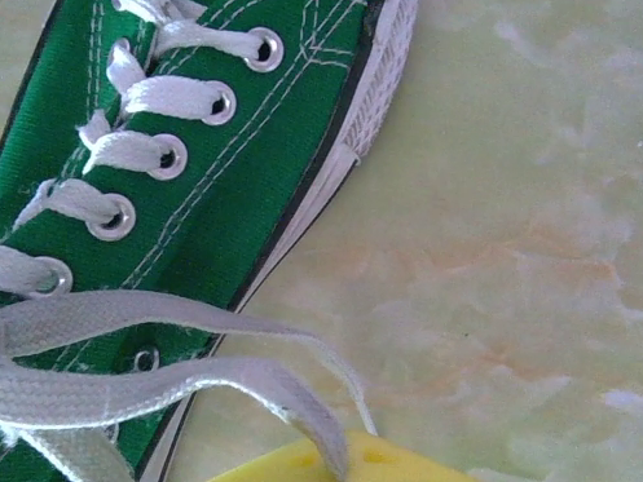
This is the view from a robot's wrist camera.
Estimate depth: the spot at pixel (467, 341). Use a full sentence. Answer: The range from the camera to the spot at pixel (467, 341) is 139 millimetres.
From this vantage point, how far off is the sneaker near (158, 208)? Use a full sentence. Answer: The camera sees the sneaker near (158, 208) at a depth of 108 millimetres.
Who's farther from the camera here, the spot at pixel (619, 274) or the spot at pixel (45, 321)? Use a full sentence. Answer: In this photo, of the spot at pixel (619, 274) and the spot at pixel (45, 321), the more distant one is the spot at pixel (619, 274).
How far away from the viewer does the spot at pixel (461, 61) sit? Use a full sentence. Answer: The estimated depth of the spot at pixel (461, 61) from the camera is 150 millimetres.
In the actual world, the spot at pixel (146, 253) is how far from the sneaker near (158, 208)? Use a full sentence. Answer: Measured point to point, the spot at pixel (146, 253) and the sneaker near (158, 208) are 10 millimetres apart.
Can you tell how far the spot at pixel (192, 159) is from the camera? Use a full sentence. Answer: The estimated depth of the spot at pixel (192, 159) from the camera is 110 millimetres.
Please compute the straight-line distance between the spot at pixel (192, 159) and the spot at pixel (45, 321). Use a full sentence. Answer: As the crow flies, the spot at pixel (192, 159) to the spot at pixel (45, 321) is 43 millimetres.
